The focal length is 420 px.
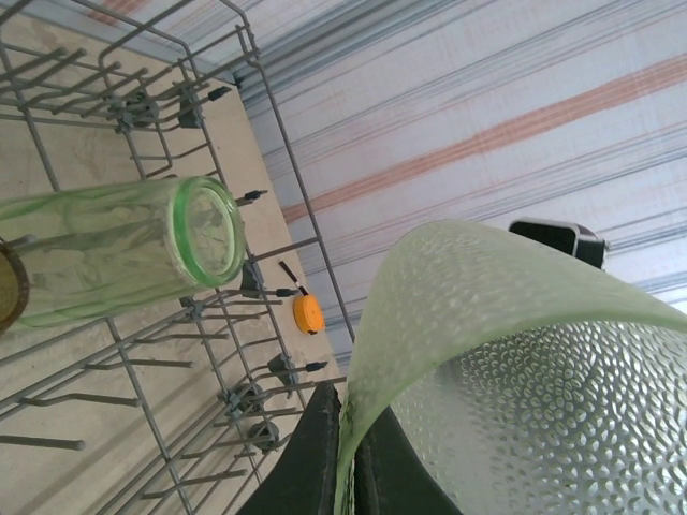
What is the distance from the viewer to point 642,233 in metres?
0.633

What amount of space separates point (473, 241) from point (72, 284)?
0.201 metres

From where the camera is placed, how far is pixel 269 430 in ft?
1.509

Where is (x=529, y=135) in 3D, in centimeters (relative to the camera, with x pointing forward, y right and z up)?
(65.1, 29.8, 18.6)

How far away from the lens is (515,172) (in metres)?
0.667

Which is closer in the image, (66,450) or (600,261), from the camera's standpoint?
(600,261)

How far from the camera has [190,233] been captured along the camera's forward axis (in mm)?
209

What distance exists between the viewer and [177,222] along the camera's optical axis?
0.199m

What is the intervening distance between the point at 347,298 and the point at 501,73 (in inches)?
18.08

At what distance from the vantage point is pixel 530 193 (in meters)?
0.668

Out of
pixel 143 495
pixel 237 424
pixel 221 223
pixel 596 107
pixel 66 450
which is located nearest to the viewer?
pixel 221 223

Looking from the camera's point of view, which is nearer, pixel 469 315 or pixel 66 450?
pixel 469 315

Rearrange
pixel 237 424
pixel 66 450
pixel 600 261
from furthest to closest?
pixel 237 424
pixel 66 450
pixel 600 261

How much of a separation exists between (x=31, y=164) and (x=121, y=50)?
204 mm

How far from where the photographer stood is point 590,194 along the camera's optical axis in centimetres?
64.2

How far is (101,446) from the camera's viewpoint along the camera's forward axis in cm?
31.7

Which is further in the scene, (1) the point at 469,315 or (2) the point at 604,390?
(2) the point at 604,390

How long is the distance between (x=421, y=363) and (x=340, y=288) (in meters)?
0.722

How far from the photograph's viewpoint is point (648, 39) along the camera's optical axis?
58.2cm

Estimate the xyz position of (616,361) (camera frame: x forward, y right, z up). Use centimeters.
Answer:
(12.1, 8.1, -3.1)

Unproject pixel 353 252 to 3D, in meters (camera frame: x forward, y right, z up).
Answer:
(0.772, 0.027, 0.004)

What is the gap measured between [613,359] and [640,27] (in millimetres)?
672

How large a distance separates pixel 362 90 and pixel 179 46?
0.957 feet
